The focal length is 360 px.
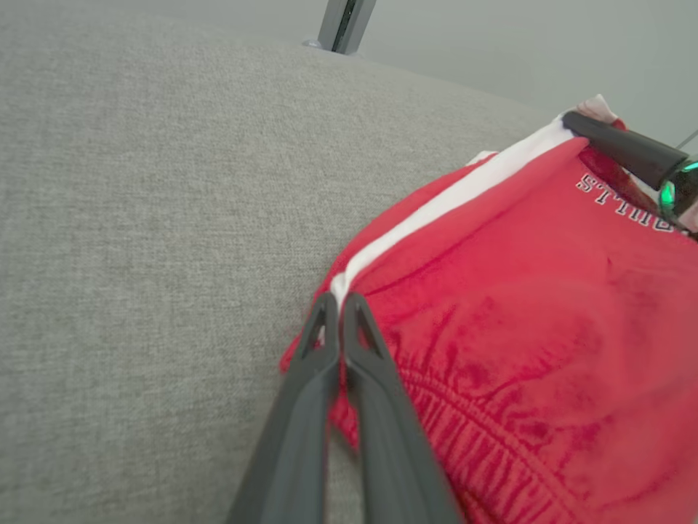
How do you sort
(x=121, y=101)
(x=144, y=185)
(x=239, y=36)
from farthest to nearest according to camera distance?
(x=239, y=36) → (x=121, y=101) → (x=144, y=185)

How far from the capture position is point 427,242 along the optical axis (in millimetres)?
153

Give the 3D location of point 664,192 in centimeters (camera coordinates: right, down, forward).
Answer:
(20.3, -4.5, 22.4)

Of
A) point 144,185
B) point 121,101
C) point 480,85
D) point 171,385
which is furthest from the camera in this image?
point 480,85

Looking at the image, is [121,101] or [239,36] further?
[239,36]

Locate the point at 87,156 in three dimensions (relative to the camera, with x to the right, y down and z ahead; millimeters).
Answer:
(-99, -40, 133)

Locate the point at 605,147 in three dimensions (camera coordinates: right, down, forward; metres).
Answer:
(0.183, -0.082, 0.253)

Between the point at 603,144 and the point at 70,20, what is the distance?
1.123 feet

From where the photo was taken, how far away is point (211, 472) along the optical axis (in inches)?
3.56

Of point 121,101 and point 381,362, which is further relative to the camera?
point 121,101

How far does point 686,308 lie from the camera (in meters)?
0.16

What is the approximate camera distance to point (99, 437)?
0.09 m

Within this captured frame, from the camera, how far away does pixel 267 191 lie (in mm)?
155

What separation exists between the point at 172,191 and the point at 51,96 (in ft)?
0.23

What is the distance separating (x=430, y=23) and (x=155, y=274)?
26.00 inches

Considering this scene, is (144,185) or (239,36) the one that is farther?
(239,36)

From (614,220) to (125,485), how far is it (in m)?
0.27

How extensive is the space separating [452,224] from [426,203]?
1.8 centimetres

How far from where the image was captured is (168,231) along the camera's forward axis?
0.13 metres

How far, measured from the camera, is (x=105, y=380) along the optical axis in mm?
93

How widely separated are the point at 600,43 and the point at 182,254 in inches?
35.86

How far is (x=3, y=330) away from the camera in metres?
0.09

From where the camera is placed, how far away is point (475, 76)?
70.3 centimetres
